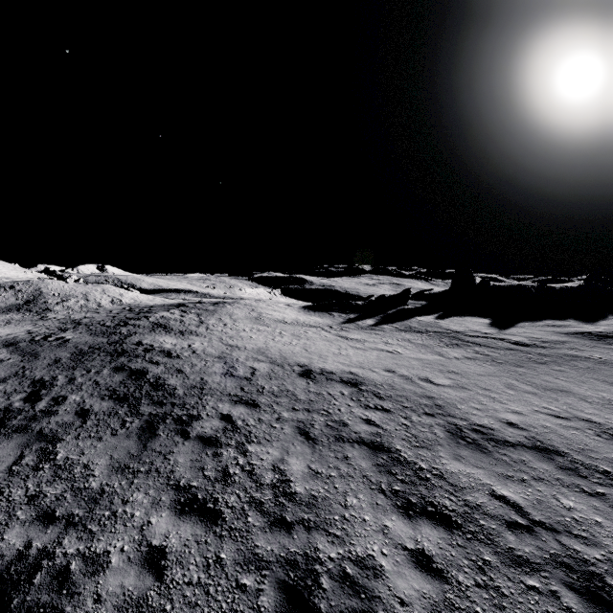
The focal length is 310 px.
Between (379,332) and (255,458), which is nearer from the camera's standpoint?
(255,458)

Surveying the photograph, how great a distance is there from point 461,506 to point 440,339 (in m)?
16.8

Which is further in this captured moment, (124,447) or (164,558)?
(124,447)

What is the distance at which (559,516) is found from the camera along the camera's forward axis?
5527 millimetres

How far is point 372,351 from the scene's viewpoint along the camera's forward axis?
56.0ft

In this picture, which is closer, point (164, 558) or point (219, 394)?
point (164, 558)

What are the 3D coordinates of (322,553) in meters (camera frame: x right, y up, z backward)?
(0.25, -3.89, -4.83)

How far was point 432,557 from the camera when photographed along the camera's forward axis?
4.77 m

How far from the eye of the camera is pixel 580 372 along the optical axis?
14016 millimetres

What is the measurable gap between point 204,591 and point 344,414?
18.3 ft

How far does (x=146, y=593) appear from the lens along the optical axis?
4246mm

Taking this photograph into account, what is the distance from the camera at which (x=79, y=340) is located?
1573 centimetres

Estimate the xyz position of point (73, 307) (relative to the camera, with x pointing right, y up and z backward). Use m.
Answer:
(-21.92, -0.14, -28.81)

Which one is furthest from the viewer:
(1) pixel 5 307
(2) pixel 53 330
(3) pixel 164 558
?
(1) pixel 5 307

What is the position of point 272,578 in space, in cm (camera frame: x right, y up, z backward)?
(-49, -396, -446)

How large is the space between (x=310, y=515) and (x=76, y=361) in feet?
39.6

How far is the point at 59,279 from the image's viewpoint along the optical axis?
66000mm

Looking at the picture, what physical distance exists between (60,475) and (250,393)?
5.21 metres

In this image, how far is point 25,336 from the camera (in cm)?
1680

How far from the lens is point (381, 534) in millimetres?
5156

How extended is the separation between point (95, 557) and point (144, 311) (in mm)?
23313

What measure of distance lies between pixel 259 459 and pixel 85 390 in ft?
23.0

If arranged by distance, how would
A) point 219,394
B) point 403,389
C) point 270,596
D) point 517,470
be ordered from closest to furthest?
point 270,596, point 517,470, point 219,394, point 403,389
